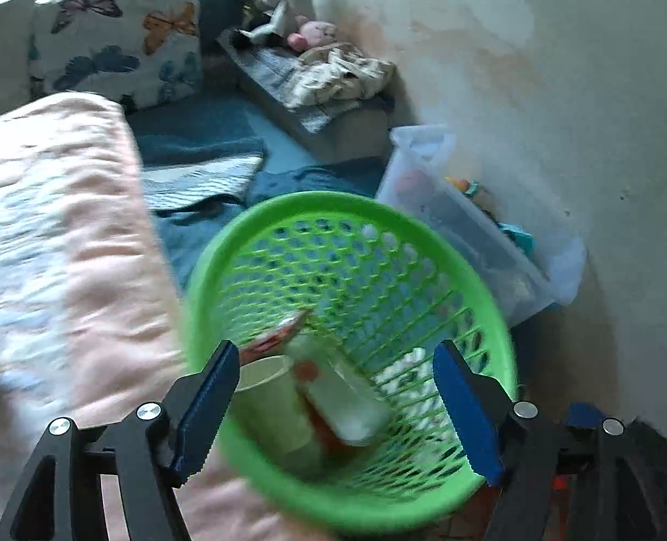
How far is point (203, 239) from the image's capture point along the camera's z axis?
60.0 centimetres

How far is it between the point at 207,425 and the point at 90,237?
194mm

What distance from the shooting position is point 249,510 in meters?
0.135

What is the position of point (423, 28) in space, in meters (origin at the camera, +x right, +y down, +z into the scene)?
(0.248, -0.660, 0.712)

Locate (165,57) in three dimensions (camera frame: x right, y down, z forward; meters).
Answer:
(-0.523, -0.654, 0.776)

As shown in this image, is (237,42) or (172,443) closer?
(172,443)

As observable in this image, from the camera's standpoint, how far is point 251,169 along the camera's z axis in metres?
0.740

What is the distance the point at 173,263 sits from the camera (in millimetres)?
550

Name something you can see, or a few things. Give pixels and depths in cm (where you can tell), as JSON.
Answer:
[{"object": "green basket", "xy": [427, 241], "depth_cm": 31.8}, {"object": "pink blanket", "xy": [37, 243]}]

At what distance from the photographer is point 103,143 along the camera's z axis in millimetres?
258

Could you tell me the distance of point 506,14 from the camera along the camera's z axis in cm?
53.4

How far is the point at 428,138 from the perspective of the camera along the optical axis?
2.200 feet

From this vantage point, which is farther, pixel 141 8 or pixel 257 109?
pixel 257 109

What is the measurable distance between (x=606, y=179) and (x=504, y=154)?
26.8 cm

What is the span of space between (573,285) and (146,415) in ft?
2.039

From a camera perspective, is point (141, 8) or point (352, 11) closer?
point (141, 8)

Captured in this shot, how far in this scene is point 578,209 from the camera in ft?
2.007

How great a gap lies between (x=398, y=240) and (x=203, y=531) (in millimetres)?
293
